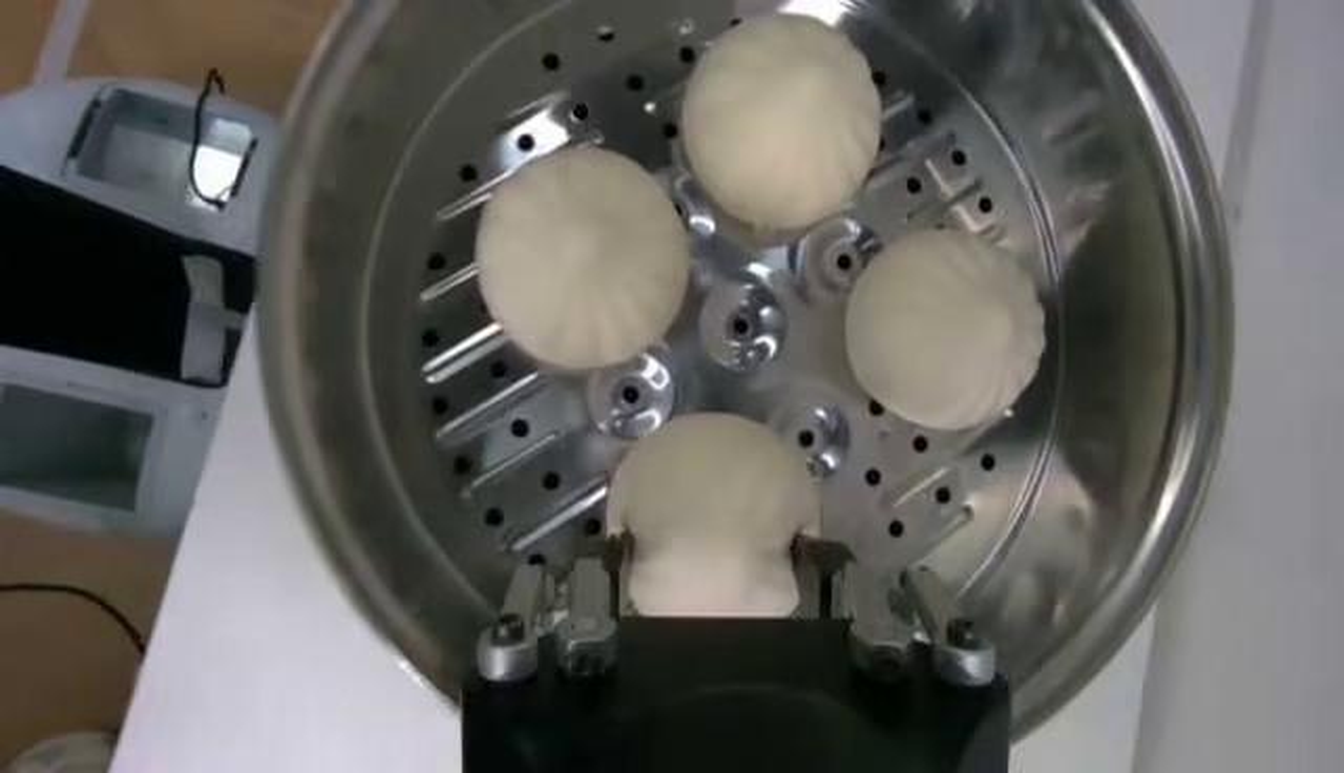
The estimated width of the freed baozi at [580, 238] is 2.7 in.
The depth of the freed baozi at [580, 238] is 8.5 in.
